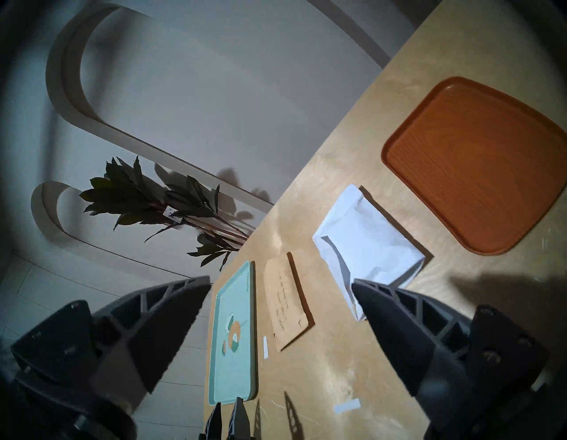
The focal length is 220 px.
**Compare the depth of the surface at 300,348 and the surface at 346,249; which is closer to the camera? Tell me briefly.**
Pretty sure it's the surface at 346,249.

**I'd like to know the distance between the surface at 77,206 and the surface at 300,348. Measure in inches. Tell me briefly.**
My estimate is 90.1 inches.

**What's the depth of the surface at 77,206 in this frame (inches)? Tell me briefly.**
Roughly 64.9 inches.

**how about the surface at 193,173, is it farther than 30 inches from the camera
Reply YES or NO.**
YES.

**i need the depth for the surface at 478,209
Measure in inches. Tell me briefly.**
I'd say 7.7 inches.

**What is the distance between the camera and the surface at 414,83 (inches)? Tell me briefly.**
About 13.1 inches from the camera.

**Compute the depth of the surface at 245,229 in camera coordinates. Measure in inches. Tell me briefly.**
The surface at 245,229 sits about 73.1 inches away.

